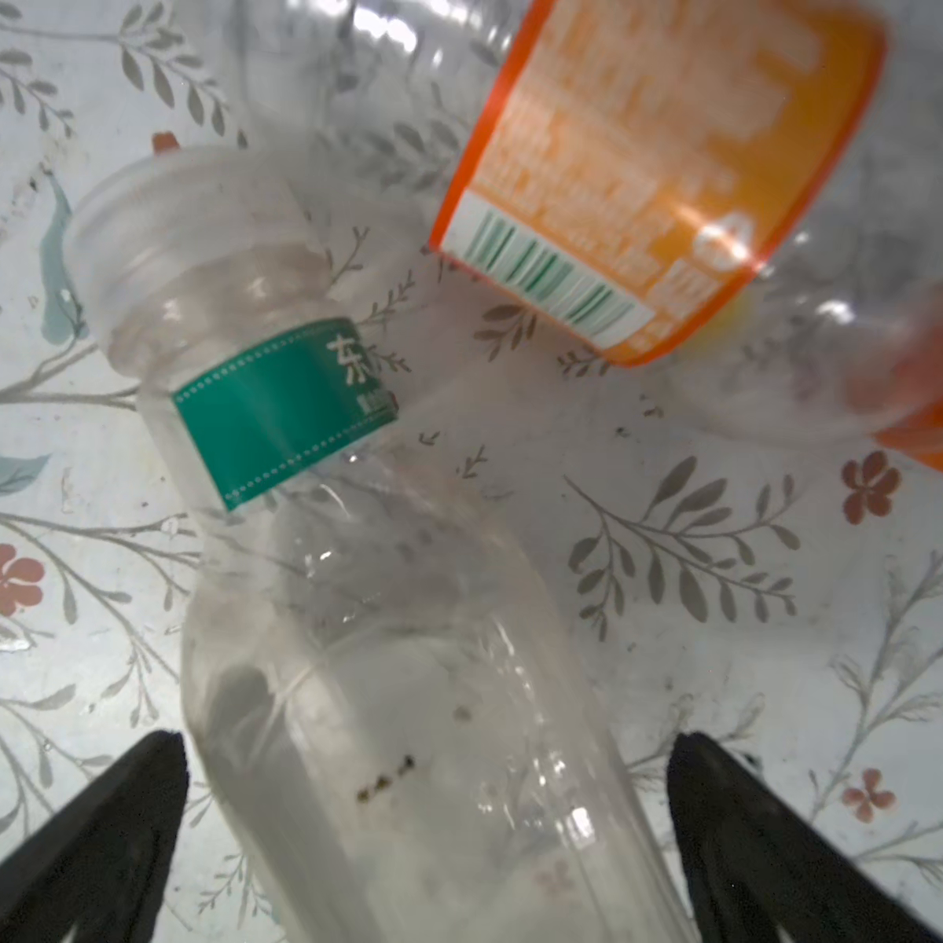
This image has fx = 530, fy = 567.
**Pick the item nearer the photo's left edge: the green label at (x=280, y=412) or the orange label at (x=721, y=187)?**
The green label

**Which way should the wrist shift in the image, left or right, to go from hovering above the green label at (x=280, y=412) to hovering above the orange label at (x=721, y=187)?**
Right

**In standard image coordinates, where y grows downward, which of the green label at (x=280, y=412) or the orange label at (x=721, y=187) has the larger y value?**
The green label

